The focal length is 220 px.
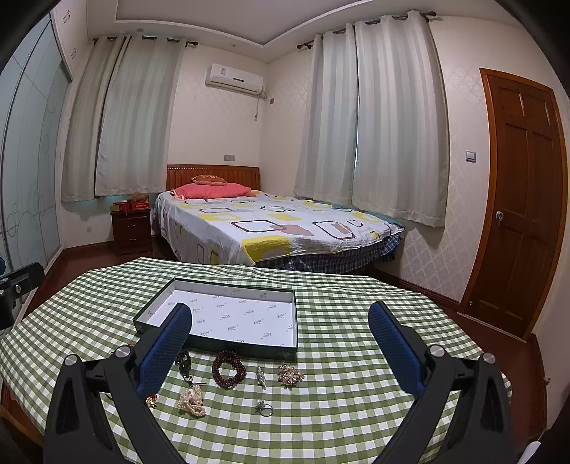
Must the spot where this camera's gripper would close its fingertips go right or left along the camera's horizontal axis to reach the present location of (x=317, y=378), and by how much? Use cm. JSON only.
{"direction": "right", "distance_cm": 6.8}

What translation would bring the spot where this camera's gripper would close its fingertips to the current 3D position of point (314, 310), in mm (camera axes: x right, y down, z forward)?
(91, 128, 398)

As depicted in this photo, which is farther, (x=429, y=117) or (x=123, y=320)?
(x=429, y=117)

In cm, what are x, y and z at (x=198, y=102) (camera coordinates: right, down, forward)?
(-106.4, -190.1, 233.3)

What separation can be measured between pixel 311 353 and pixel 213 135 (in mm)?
2991

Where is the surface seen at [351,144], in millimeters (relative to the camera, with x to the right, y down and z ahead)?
(708, -963, 1858)

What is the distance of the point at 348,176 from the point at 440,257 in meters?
1.13

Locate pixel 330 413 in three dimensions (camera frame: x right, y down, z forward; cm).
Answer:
(7.8, 25.1, 24.6)

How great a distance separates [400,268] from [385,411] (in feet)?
5.69

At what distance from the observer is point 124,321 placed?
389mm

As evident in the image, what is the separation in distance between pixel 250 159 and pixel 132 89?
2048 mm

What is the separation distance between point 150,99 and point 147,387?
9.561ft

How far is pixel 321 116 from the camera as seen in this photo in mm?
2015

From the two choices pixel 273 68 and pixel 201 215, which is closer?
pixel 201 215

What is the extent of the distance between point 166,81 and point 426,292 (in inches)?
140.88

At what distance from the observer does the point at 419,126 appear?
4.212ft

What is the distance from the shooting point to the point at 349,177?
1965mm

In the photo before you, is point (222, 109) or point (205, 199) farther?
point (222, 109)

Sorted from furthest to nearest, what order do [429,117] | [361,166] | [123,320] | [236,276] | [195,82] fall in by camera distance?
1. [195,82]
2. [361,166]
3. [429,117]
4. [236,276]
5. [123,320]

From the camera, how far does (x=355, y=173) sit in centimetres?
191.4

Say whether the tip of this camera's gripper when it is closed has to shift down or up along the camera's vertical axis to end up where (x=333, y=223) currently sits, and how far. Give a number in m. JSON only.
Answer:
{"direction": "up", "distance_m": 0.169}

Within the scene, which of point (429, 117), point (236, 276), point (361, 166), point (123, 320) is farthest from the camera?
point (361, 166)

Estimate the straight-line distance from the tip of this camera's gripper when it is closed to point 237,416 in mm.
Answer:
241

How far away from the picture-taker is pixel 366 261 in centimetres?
140.5

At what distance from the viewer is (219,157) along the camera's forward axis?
2806 mm

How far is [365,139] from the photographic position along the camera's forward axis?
1.73 metres

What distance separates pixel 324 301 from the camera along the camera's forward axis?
1.871ft
